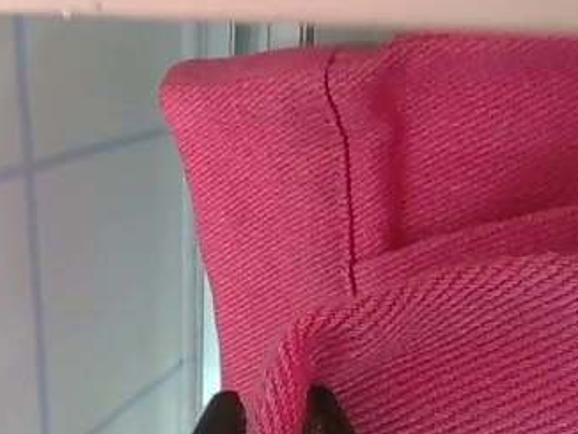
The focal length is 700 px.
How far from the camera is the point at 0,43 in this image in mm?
146

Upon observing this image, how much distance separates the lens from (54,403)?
7.33 inches

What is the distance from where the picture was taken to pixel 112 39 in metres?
0.18

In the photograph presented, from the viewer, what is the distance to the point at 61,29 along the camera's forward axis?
16.1 cm

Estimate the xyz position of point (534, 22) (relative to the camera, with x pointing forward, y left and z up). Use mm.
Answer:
(47, -17, 13)

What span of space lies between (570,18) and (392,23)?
0.01m

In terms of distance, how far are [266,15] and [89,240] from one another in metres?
0.14

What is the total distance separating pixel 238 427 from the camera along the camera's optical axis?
83mm

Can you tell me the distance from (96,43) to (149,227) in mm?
60

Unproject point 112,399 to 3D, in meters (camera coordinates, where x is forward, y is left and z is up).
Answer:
(0.210, 0.053, -0.055)

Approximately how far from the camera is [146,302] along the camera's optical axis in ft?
0.70

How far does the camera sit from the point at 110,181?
18.9cm

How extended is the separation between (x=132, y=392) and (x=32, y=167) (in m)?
0.09

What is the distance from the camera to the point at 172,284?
0.745 ft

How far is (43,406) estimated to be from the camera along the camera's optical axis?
0.18 metres

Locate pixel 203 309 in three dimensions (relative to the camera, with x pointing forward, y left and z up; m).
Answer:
(0.240, 0.030, -0.032)
